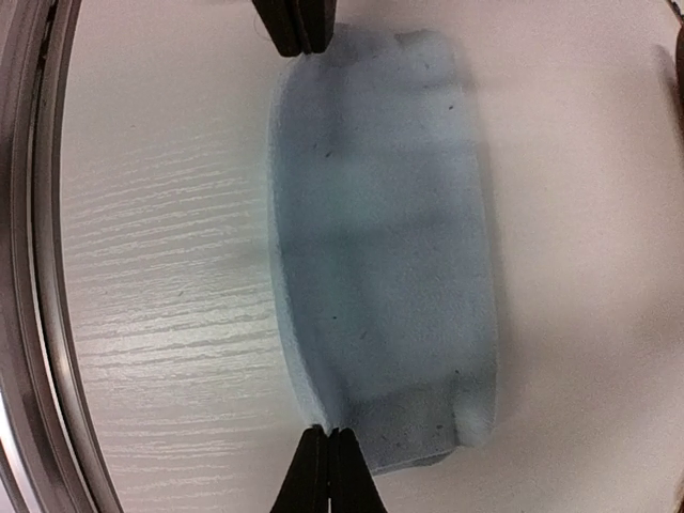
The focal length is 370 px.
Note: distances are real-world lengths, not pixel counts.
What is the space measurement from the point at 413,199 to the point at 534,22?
0.345 feet

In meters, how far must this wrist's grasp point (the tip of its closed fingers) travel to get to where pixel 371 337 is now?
0.03

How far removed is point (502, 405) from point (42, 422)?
0.551 feet

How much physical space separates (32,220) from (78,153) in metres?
0.03

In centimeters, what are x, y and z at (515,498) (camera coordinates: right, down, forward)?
(6.8, 9.0, 10.6)

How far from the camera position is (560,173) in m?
0.12

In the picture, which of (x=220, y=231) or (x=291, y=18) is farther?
(x=220, y=231)

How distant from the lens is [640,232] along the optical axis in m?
0.12

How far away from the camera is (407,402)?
0.10 metres

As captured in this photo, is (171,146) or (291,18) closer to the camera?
(291,18)

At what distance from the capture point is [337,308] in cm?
10.6

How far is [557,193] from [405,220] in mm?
60

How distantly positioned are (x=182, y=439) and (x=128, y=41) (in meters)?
0.15

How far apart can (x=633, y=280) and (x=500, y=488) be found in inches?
3.79

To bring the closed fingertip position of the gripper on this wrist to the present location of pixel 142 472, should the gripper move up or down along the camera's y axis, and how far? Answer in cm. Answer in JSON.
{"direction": "down", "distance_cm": 2.2}

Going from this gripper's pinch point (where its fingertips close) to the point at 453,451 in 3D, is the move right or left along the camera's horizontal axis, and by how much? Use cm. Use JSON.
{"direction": "right", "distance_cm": 4.0}

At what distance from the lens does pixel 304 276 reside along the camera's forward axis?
106mm

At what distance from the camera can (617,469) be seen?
0.356 ft

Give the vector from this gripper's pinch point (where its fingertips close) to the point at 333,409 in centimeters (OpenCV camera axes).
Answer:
(0.0, -0.7, 0.9)

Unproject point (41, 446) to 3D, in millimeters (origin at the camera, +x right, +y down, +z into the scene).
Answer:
(-111, 71, 95)

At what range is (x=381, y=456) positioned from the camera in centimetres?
10.3

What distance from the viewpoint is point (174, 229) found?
107 millimetres

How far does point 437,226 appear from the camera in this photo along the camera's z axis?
10.9cm

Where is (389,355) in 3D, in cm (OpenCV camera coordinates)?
(1.6, 2.9, 10.5)

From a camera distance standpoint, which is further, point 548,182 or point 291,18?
point 548,182
